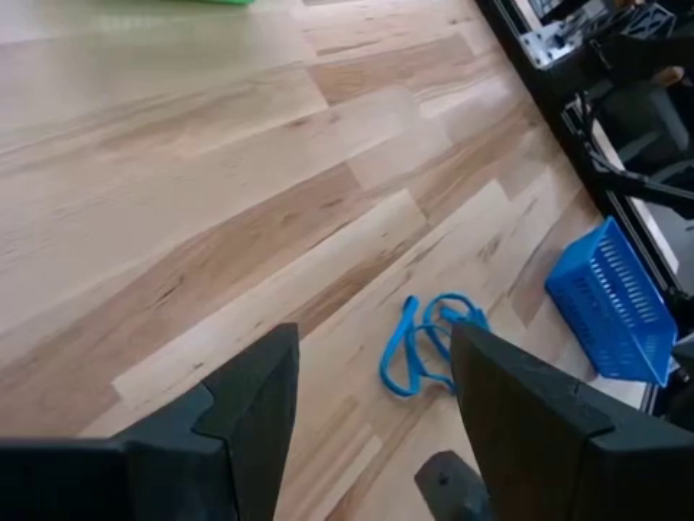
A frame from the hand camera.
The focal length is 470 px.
- The point at (133, 330) or the point at (613, 420), farther from camera?
- the point at (133, 330)
- The point at (453, 431) or the point at (571, 139), farther from camera?
- the point at (571, 139)
- The point at (415, 403) or the point at (45, 382), farther from camera?
- the point at (415, 403)
- What's the distance to the point at (67, 295) from the camera position? Roughly is fine. Say it as you would aloud.
- twenty-two centimetres
- How far from the point at (67, 295) is the point at (133, 330)? Roughly is fine. Say it as you would aloud.
- four centimetres
- Distance of the point at (45, 382) relative to the point at (613, 420)? Roughly is fine. Say it as you would aloud.
- twenty-three centimetres
- Quick check: how far is the point at (415, 403) from the point at (571, 139)? Roughly is fine. Say it as you would aloud.
- forty-nine centimetres
